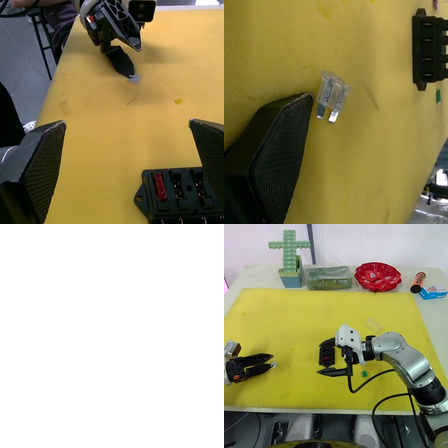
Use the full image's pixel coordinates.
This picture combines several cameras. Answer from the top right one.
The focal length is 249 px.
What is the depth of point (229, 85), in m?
0.066
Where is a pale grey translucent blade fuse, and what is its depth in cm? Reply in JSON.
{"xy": [331, 95], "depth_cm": 10.8}
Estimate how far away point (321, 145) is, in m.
0.101
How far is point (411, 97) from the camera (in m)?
0.234
